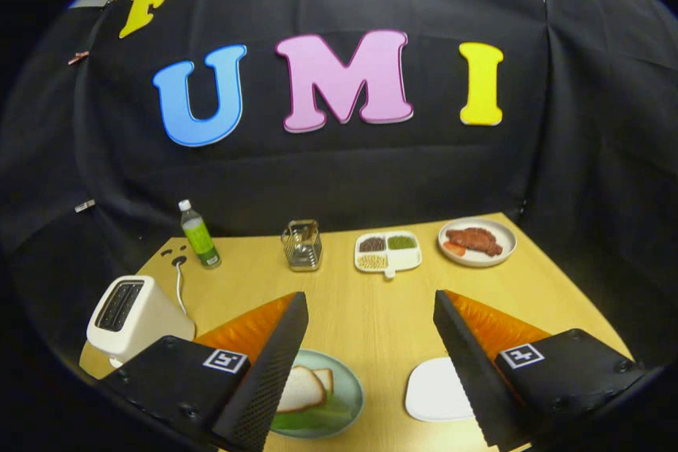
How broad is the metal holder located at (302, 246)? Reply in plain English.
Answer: 4 in
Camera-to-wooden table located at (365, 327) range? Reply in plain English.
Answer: The camera is 16 in from the wooden table located at (365, 327).
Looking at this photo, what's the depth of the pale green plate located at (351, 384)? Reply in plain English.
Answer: The camera is 11 in from the pale green plate located at (351, 384).
